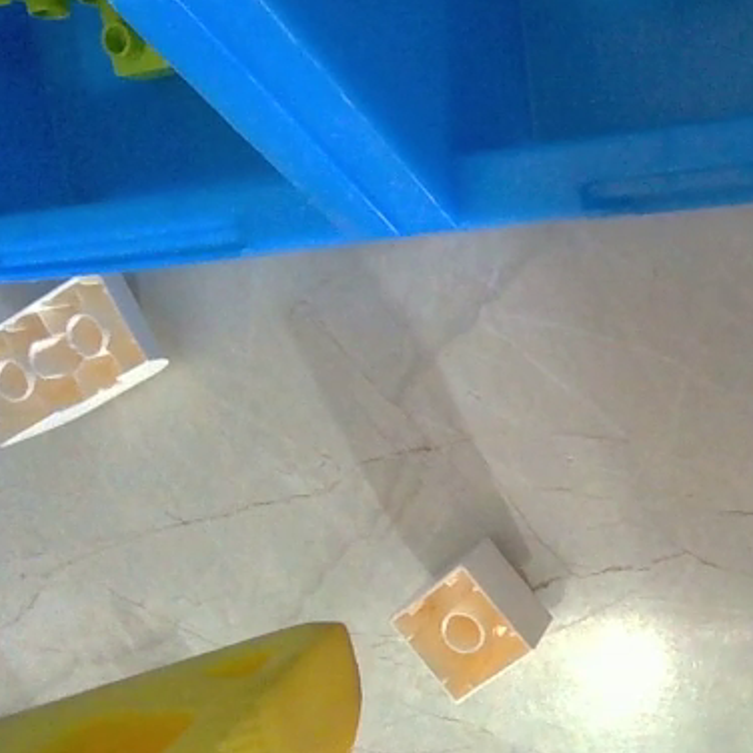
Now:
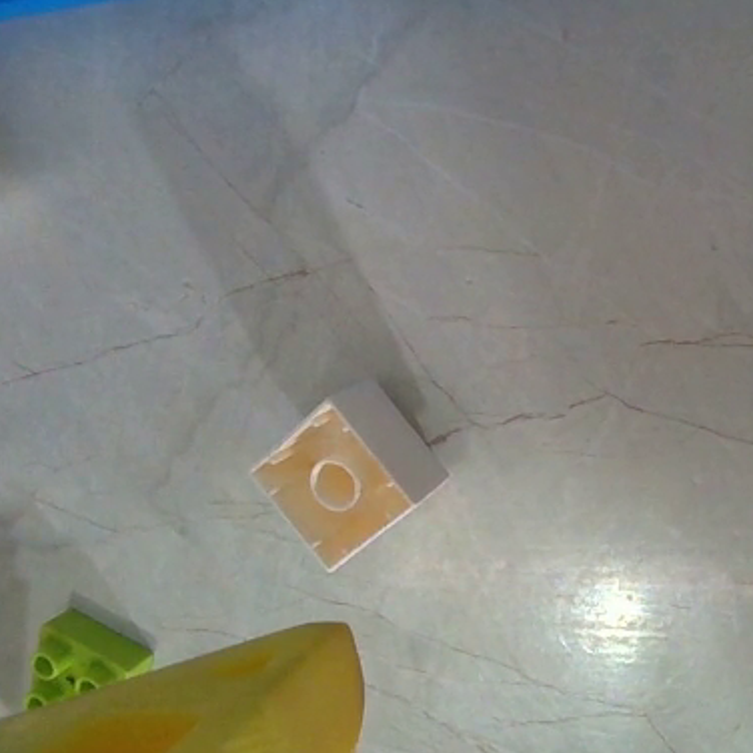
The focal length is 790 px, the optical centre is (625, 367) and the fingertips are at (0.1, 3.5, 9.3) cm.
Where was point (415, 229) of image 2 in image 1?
[525, 417]
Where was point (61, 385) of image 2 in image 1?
[207, 533]
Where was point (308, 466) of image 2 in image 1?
[440, 616]
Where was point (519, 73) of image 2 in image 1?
[616, 299]
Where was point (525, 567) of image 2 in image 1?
[613, 691]
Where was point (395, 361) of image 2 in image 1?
[505, 522]
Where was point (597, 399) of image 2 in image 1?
[678, 556]
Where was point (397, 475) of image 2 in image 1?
[516, 624]
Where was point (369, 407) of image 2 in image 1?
[490, 566]
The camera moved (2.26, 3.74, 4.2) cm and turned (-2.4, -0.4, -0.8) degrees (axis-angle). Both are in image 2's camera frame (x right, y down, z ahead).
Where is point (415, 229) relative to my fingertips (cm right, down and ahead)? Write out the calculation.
Same point in image 1: (525, 417)
Lens distortion: small
Without the rotation = (525, 417) rotated by (2.4, 0.4, 0.8) degrees = (530, 382)
Shift in y = 382 - 229 = 153 px
Pixels from centre = 382 - 367 = 15 px
Depth = (focal length × move down - pixels from centre × move ahead) / shift = (790 × 3.74 - 15 × 4.2) / 153 = (2954.6 - 63) / 153 = 2891.6 / 153 = 18.9 cm
Right of the camera = (x - centre x) × depth / focal length = (415 - 625) × 18.9 / 790 = -5.0 cm
Down from the camera = (y - centre y) × depth / focal length = (229 - 367) × 18.9 / 790 = -3.3 cm
From the fingertips = (right, down, depth) - fingertips = (-5.0, -3.3, 18.9) - (0.1, 3.5, 9.3) = (-5.1, -6.8, 9.6) cm
Between the fingers? no
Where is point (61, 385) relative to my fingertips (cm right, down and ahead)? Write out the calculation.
Same point in image 1: (207, 533)
Lens distortion: small
Without the rotation = (207, 533) rotated by (2.4, 0.4, 0.8) degrees = (215, 492)
Shift in x = 215 - 61 = 154 px
Pixels from centre = 215 - 625 = -410 px
Depth = (focal length × move right - pixels from centre × move ahead) / shift = (790 × 2.26 - (-410) × 4.2) / 154 = (1785.4 - (-1722)) / 154 = 3507.4 / 154 = 22.8 cm
Right of the camera ≈ -16.5 cm
Down from the camera ≈ 0.5 cm
From the fingertips = (right, down, depth) - fingertips = (-16.5, 0.5, 22.8) - (0.1, 3.5, 9.3) = (-16.6, -3.0, 13.5) cm
Between the fingers? no
